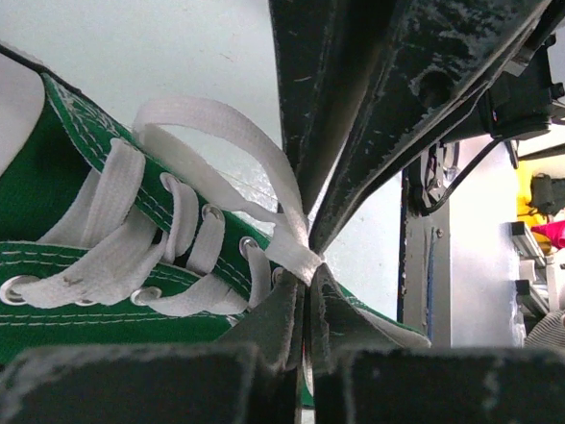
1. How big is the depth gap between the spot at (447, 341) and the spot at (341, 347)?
36 centimeters.
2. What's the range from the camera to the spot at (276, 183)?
12 centimeters.
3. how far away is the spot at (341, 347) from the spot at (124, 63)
17 centimeters.
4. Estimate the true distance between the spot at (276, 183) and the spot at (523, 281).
82 centimeters.
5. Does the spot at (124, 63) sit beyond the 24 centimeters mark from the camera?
No.
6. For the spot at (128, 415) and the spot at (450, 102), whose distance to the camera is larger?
The spot at (450, 102).
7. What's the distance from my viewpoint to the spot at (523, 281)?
77 centimeters.
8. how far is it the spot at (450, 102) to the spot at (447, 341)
41 centimeters.
